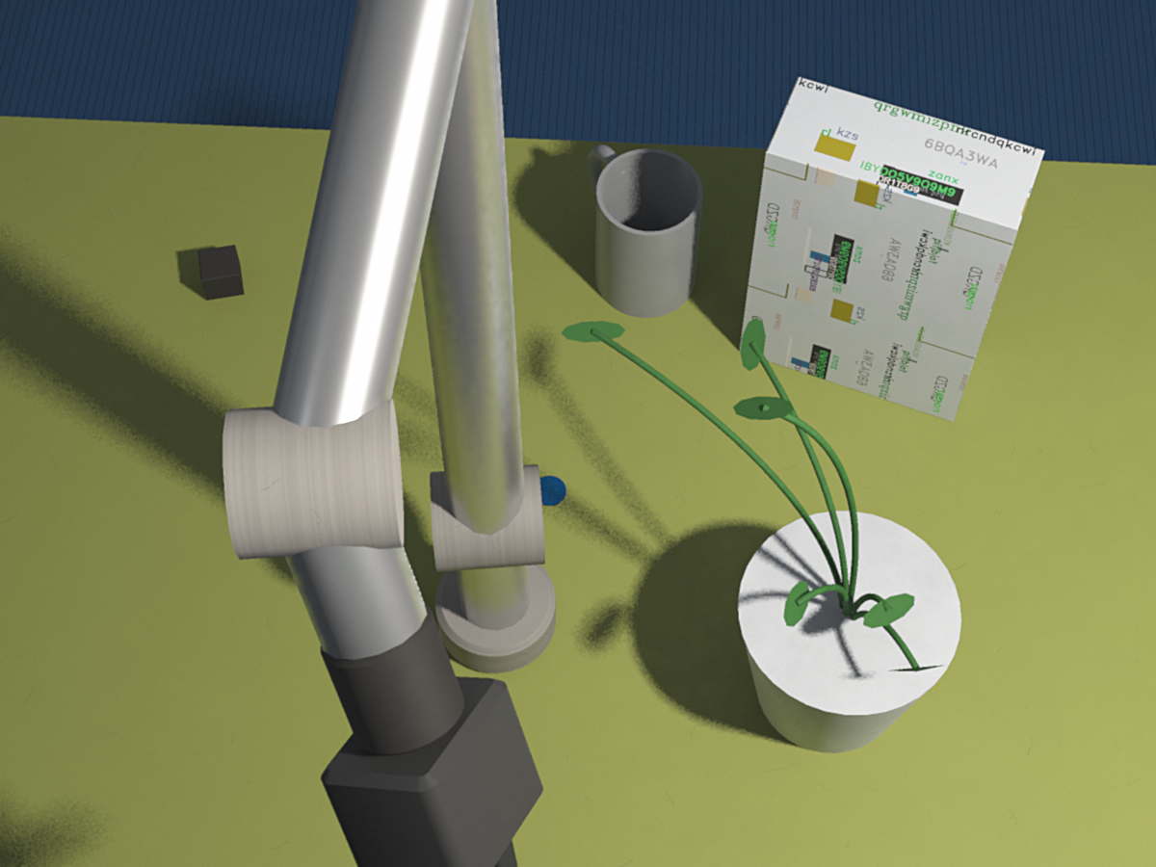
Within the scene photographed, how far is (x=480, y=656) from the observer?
4.046 feet

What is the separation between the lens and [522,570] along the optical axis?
3.884 ft

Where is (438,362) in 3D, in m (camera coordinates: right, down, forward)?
(-0.069, -0.035, 0.992)

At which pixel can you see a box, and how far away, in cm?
(882, 245), 120.8 cm

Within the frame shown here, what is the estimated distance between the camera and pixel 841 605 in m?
1.150

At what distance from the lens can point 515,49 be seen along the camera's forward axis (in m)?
2.663

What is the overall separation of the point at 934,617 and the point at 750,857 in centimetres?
18.8

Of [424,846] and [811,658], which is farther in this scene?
[811,658]

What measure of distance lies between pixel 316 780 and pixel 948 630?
39.6cm

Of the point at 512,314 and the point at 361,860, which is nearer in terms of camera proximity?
the point at 361,860

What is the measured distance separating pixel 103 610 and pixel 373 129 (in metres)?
0.625

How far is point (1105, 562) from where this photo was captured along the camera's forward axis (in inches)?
51.00

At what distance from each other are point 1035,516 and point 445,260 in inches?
21.83

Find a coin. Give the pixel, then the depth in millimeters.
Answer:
[552,490], 1319 millimeters

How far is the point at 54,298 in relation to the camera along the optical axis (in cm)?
139.6

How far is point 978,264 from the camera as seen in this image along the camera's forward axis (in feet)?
3.900

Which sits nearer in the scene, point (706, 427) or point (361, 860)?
point (361, 860)

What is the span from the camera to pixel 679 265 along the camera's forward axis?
1.342 m

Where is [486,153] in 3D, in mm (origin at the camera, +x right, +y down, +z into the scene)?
(-40, -121, 861)
